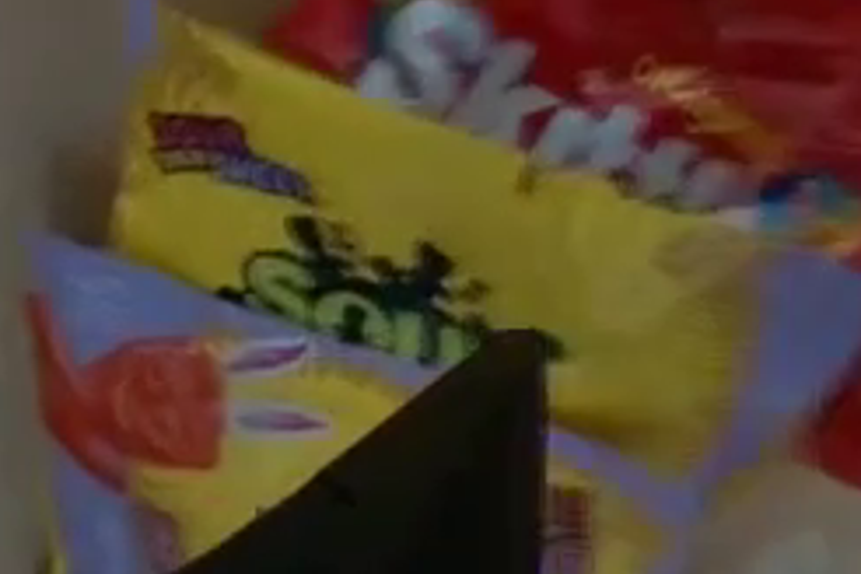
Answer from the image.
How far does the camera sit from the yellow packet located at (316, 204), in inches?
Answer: about 4.3 in
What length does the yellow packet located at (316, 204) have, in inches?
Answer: about 2.6 in
